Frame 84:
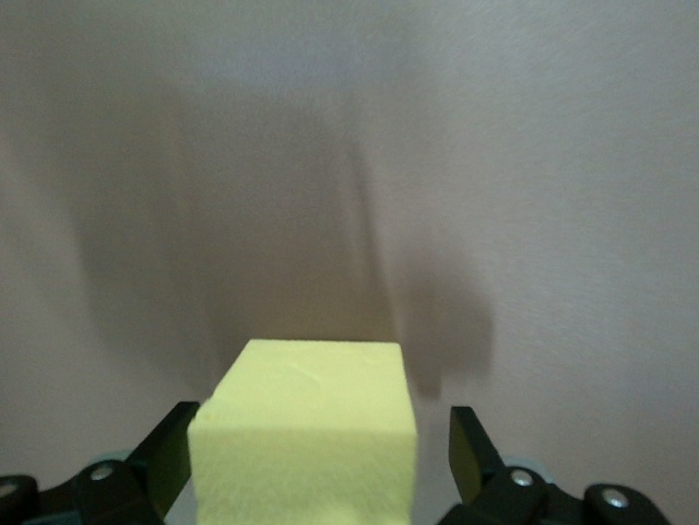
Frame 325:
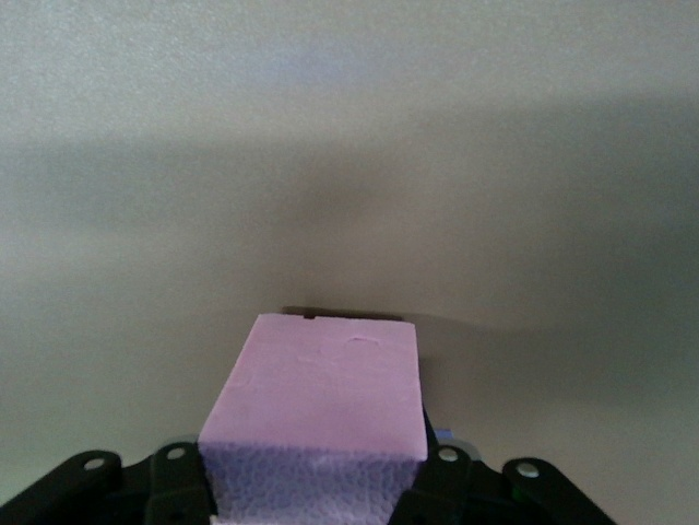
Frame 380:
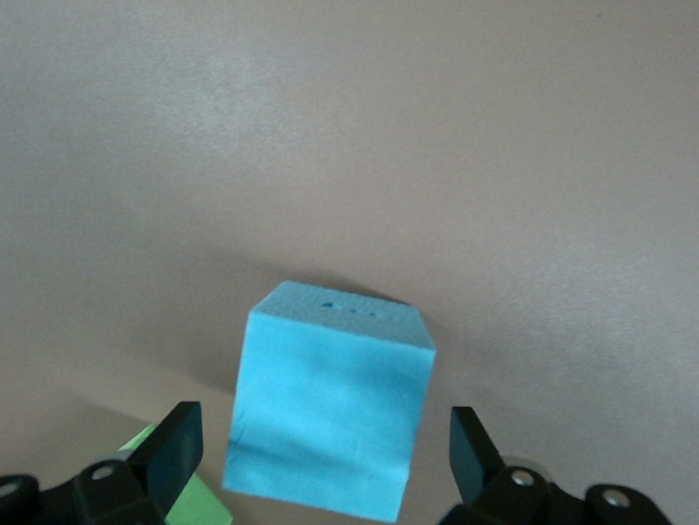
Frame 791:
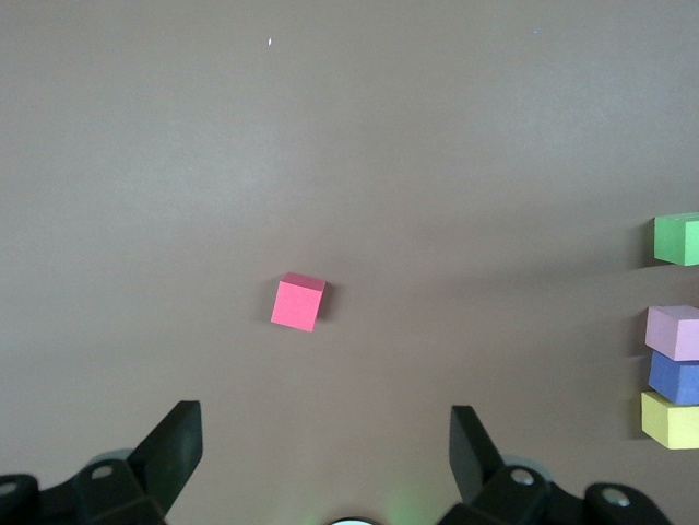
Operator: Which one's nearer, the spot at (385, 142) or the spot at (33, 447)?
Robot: the spot at (385, 142)
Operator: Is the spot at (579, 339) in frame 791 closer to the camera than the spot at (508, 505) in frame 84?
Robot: nope
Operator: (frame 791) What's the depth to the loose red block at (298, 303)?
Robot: 0.581 m
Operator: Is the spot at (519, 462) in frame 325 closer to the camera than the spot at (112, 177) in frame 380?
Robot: yep
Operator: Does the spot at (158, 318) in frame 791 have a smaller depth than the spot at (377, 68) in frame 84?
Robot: nope
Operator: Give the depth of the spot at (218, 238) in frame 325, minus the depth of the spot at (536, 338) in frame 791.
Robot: -0.483 m
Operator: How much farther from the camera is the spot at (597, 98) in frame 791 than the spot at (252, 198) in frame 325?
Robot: 0.423 m
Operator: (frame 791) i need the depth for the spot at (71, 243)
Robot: 0.631 m
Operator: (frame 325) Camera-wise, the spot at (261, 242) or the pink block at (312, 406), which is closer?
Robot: the pink block at (312, 406)
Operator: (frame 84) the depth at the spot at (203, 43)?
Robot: 0.156 m
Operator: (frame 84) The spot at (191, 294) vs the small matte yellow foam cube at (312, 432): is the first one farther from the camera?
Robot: yep
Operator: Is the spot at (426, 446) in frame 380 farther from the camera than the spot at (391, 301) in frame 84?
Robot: yep
